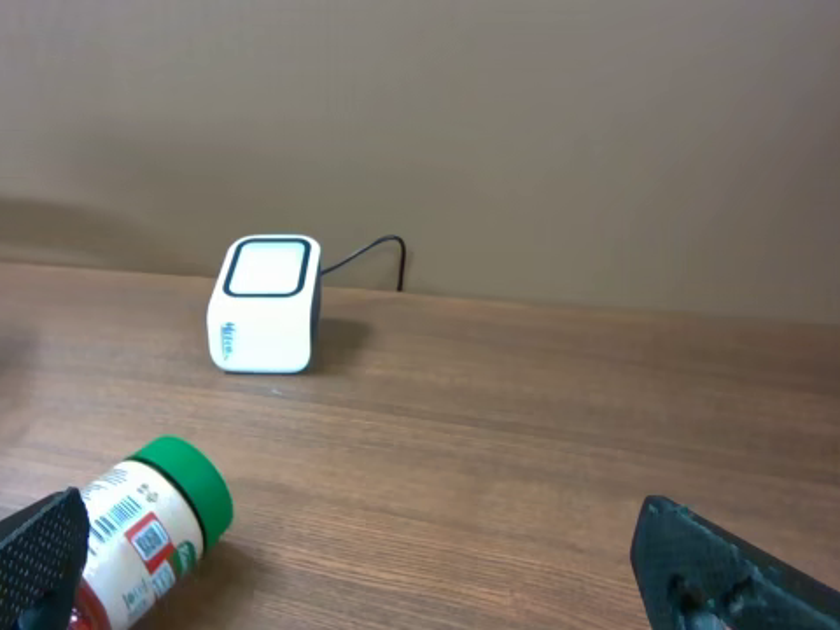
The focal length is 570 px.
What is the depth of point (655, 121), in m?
0.516
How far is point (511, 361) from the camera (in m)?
0.506
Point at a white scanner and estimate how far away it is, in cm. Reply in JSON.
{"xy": [263, 312], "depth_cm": 47.6}
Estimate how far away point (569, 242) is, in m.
0.584
